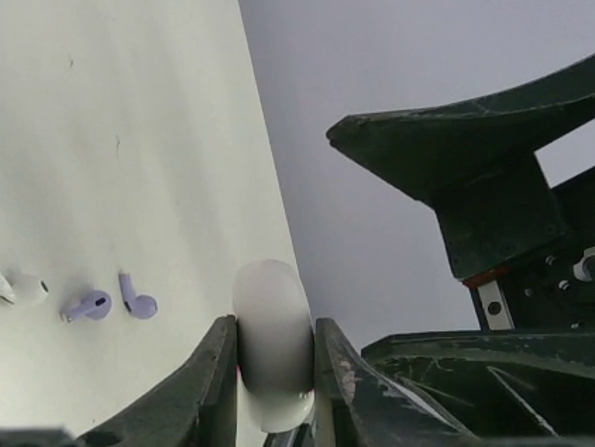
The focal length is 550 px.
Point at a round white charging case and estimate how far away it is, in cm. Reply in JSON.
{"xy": [277, 367], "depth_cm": 14.0}
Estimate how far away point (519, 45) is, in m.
0.67
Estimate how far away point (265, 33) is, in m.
0.72
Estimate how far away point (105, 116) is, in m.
0.35
